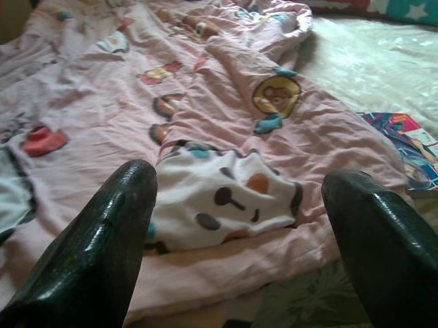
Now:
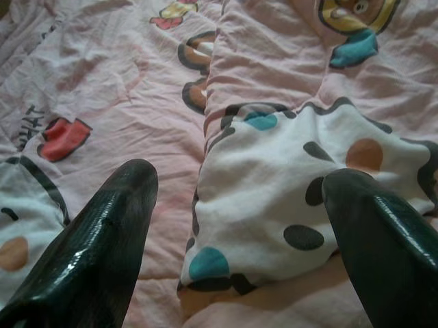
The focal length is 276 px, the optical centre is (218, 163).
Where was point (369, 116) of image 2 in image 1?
[267, 163]
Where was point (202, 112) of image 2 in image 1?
[160, 144]
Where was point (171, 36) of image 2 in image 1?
[150, 90]
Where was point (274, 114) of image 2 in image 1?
[209, 151]
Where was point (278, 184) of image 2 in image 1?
[199, 186]
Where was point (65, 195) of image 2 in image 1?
[34, 182]
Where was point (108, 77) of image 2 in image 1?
[92, 107]
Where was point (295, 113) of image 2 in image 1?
[223, 154]
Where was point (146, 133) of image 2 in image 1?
[114, 150]
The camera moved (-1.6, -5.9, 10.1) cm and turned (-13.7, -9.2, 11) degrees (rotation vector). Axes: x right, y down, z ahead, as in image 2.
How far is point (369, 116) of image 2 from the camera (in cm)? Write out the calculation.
Match in image 1: (267, 163)
Lens distortion: small
Without the rotation = (267, 163) rotated by (13.7, 9.2, -11) degrees = (309, 80)
Shift in x = 309 - 369 = -60 px
Pixels from centre = 309 - 218 = 91 px
Depth = (focal length * move right - pixels from centre * move ahead) / shift = (276 * (-1.6) - 91 * 10.1) / (-60) = (-441.6 - 919.1) / (-60) = -1360.7 / (-60) = 22.7 cm
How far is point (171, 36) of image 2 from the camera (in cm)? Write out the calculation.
Match in image 1: (150, 90)
Lens distortion: small
Without the rotation = (150, 90) rotated by (13.7, 9.2, -11) degrees = (172, 29)
Shift in y = 29 - 36 = -7 px, too small to triangulate
Depth by eye ~ 43.4 cm
